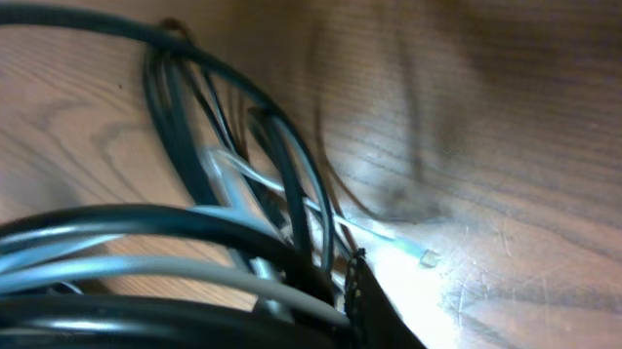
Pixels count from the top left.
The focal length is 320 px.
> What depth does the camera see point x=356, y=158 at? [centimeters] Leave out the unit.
18.1
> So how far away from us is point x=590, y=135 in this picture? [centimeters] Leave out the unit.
13.6
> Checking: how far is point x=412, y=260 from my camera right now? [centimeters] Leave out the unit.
18.0
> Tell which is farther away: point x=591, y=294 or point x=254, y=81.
point x=254, y=81
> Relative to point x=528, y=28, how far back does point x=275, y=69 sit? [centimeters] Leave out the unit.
5.5
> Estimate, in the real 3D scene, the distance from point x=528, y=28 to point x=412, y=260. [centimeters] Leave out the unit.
12.6
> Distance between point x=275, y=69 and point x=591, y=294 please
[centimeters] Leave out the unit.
19.8
